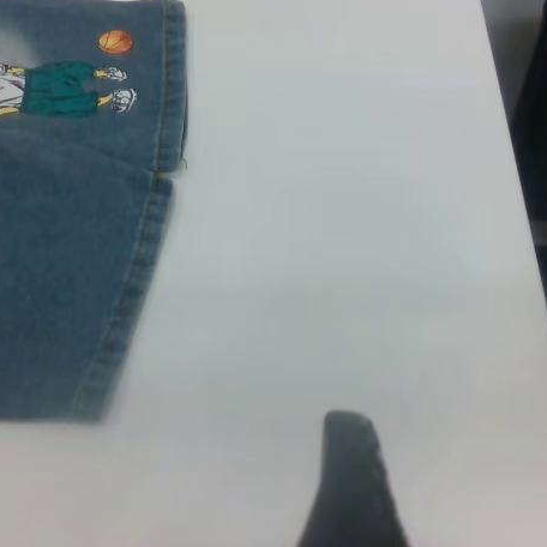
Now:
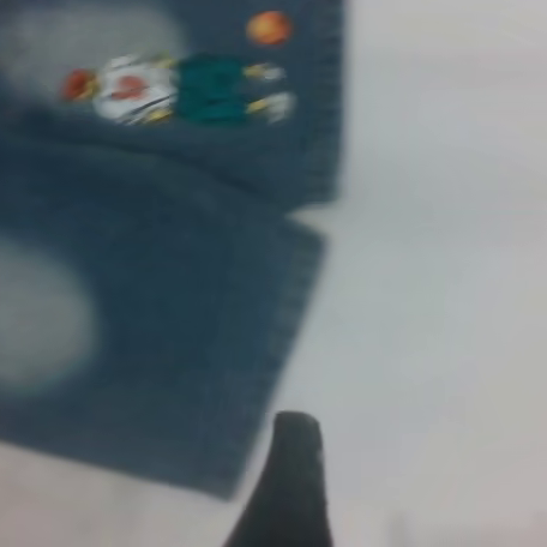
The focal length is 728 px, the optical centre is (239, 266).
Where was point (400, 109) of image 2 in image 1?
[236, 97]
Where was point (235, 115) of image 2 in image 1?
[85, 108]
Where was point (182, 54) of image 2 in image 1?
[34, 64]
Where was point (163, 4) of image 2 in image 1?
[16, 26]
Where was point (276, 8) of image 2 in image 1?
[121, 28]
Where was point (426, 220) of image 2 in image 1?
[267, 179]
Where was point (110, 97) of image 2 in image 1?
out of view
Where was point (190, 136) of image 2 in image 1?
[42, 123]
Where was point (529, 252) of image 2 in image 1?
[359, 198]
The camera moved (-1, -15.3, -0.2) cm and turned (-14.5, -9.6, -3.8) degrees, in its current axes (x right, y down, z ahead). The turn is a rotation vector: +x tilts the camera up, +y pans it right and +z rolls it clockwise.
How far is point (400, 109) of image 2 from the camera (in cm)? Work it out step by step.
Same point in image 1: (236, 97)
Lens distortion: small
With the camera's turn undone = (236, 97) rotated by (14.5, 9.6, 3.8) degrees = (385, -114)
Disparity in y = -114 − 109 = -223 px
Pixels from centre = -114 − 266 = -380 px
Depth = (focal length × move down − pixels from centre × move ahead) ÷ disparity = (728 × (-15.3) − (-380) × (-0.2)) ÷ (-223) = (-11138.4 − 76) ÷ (-223) = -11214.4 ÷ (-223) = 50.3 cm
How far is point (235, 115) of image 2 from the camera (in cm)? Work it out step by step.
Same point in image 1: (85, 108)
Lens distortion: small
With the camera's turn undone = (85, 108) rotated by (14.5, 9.6, 3.8) degrees = (219, -102)
Disparity in y = -102 − 115 = -217 px
Pixels from centre = -102 − 266 = -368 px
Depth = (focal length × move down − pixels from centre × move ahead) ÷ disparity = (728 × (-15.3) − (-368) × (-0.2)) ÷ (-217) = (-11138.4 − 73.6) ÷ (-217) = -11212 ÷ (-217) = 51.7 cm
